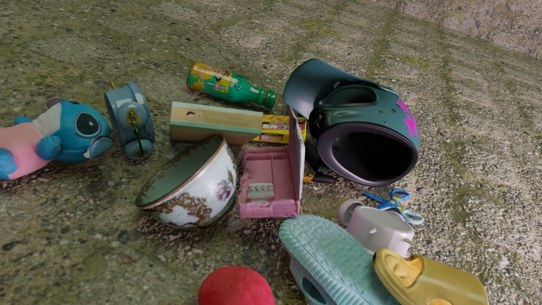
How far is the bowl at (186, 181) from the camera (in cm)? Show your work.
Opposite edges: (138, 207), (223, 135)
Physical size ≈ 16.6 cm
Size in pixels = √((223 − 138)² + (207 − 135)²) = 111 px
Focal length ≈ 390 px
Distance from the camera = focal length × physical size ÷ size in pixels = 390 × 16.6 ÷ 111 = 58.3 cm
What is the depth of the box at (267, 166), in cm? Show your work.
Opposite edges: (288, 106), (278, 217)
Physical size ≈ 18.3 cm
Size in pixels = √((288 − 278)² + (217 − 106)²) = 111 px
Distance from the camera = focal length × physical size ÷ size in pixels = 390 × 18.3 ÷ 111 = 64.3 cm
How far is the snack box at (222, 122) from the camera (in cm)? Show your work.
Opposite edges: (170, 120), (261, 131)
Physical size ≈ 16.1 cm
Size in pixels = √((261 − 170)² + (131 − 120)²) = 92 px
Distance from the camera = focal length × physical size ÷ size in pixels = 390 × 16.1 ÷ 92 = 68.3 cm
